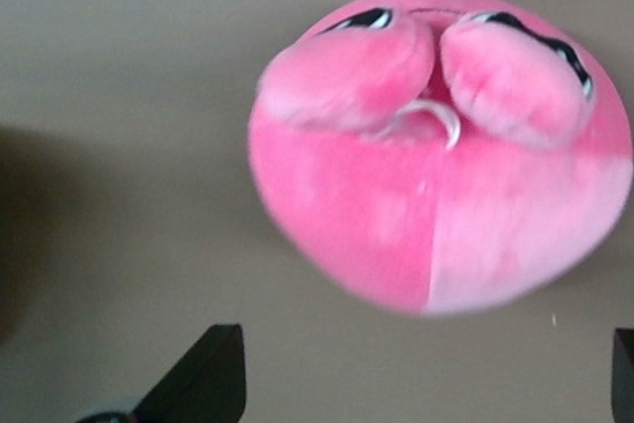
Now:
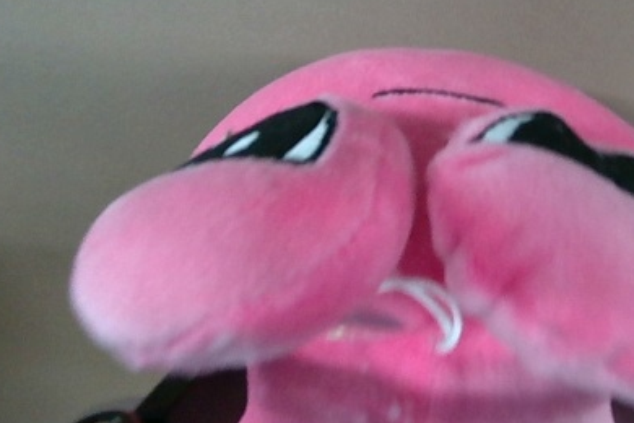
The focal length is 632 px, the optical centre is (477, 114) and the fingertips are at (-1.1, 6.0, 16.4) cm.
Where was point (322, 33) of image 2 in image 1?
out of view
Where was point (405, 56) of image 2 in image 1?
out of view
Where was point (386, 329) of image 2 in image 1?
[416, 140]
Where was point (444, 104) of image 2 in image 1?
[448, 16]
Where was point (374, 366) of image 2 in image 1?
[410, 163]
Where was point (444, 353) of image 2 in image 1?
[450, 149]
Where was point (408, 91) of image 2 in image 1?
[426, 10]
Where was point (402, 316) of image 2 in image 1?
[426, 130]
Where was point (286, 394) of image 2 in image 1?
[357, 187]
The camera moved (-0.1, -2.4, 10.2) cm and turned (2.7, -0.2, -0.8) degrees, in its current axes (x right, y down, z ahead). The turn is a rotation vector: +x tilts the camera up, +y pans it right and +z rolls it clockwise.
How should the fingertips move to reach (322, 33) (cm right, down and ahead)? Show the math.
In image 1: out of view, so can't triangulate
Depth by eye ≈ 27.5 cm
Right of the camera = (x − centre x) × depth / focal length = (322 − 477) × 27.5 / 632 = -6.7 cm
Down from the camera = (y − centre y) × depth / focal length = (33 − 114) × 27.5 / 632 = -3.5 cm
From the fingertips = (right, down, depth) − fingertips = (-6.7, -3.5, 27.5) − (-1.1, 6.0, 16.4) = (-5.6, -9.5, 11.1) cm
Between the fingers? no
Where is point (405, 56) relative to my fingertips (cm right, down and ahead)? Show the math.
In image 1: out of view, so can't triangulate
Depth by eye ≈ 19.0 cm
Right of the camera = (x − centre x) × depth / focal length = (405 − 477) × 19.0 / 632 = -2.2 cm
Down from the camera = (y − centre y) × depth / focal length = (56 − 114) × 19.0 / 632 = -1.7 cm
From the fingertips = (right, down, depth) − fingertips = (-2.2, -1.7, 19.0) − (-1.1, 6.0, 16.4) = (-1.1, -7.7, 2.6) cm
Between the fingers? no
